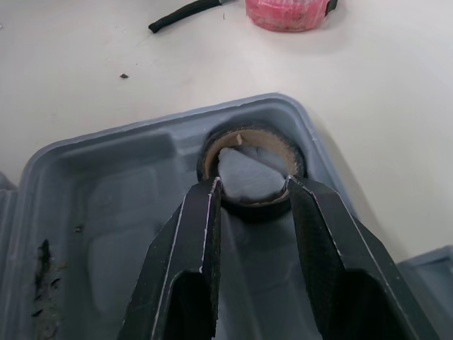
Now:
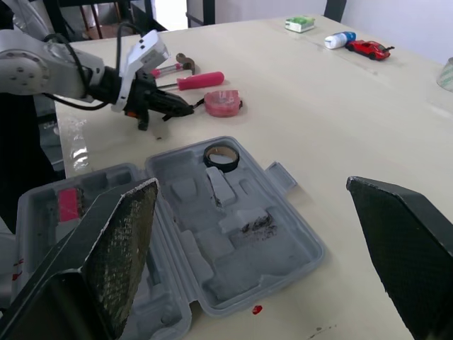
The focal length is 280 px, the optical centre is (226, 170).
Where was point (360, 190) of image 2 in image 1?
on the gripper
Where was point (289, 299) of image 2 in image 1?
out of view
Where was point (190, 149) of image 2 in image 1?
[167, 130]
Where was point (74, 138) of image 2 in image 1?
out of view
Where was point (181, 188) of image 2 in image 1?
[109, 266]
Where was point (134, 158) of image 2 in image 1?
[52, 126]
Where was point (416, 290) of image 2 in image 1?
on the gripper
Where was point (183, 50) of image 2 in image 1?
out of view
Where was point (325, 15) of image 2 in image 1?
out of view
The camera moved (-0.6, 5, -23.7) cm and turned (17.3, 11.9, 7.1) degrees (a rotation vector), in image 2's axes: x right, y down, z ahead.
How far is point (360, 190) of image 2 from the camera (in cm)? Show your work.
In image 1: it moves with the camera, so can't triangulate
Depth by eye ≈ 9.4 cm
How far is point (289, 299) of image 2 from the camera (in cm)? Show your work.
In image 1: out of view, so can't triangulate
Depth by eye ≈ 23.6 cm
